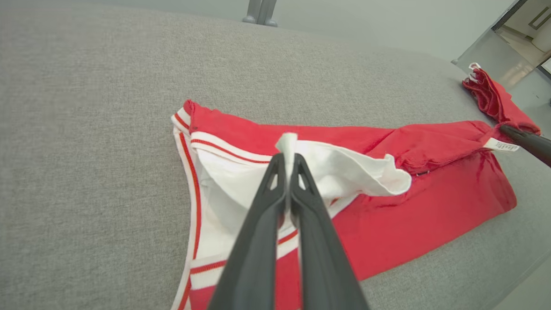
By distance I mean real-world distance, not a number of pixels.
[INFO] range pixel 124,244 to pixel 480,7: 1263 mm
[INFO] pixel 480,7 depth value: 795 mm
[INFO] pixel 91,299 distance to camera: 140 mm
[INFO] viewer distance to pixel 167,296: 153 mm
